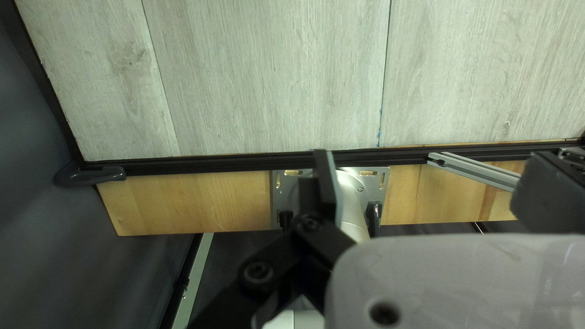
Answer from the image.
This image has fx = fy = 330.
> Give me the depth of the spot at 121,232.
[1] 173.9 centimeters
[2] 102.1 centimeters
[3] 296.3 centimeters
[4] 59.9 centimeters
[4]
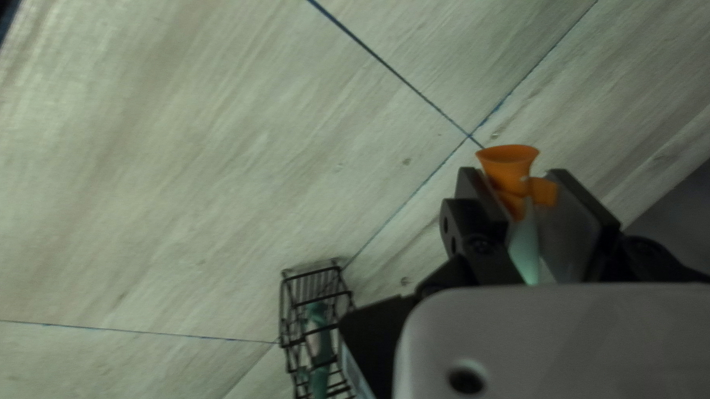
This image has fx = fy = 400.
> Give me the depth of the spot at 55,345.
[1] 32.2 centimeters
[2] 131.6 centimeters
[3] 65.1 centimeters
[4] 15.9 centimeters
[1]
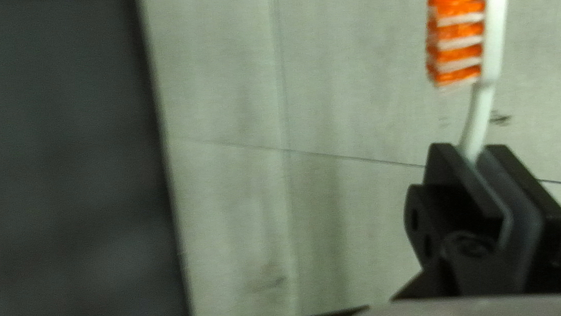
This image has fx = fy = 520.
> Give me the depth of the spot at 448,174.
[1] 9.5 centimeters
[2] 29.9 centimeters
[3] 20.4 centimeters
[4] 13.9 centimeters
[4]
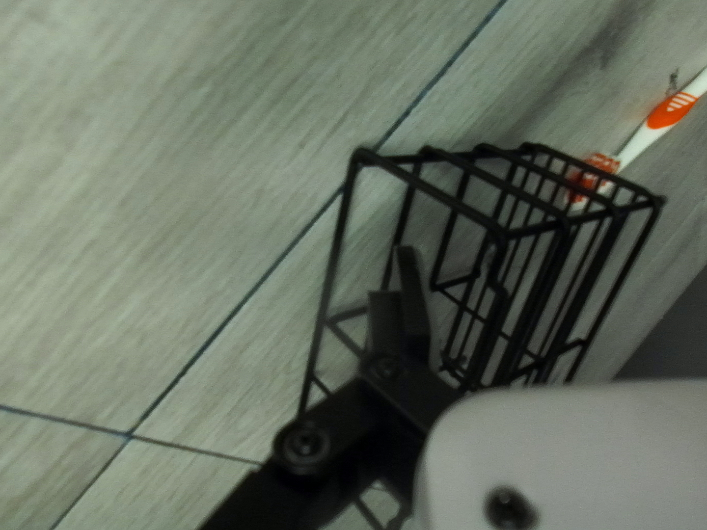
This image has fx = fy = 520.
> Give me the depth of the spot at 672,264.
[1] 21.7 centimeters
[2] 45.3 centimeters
[2]
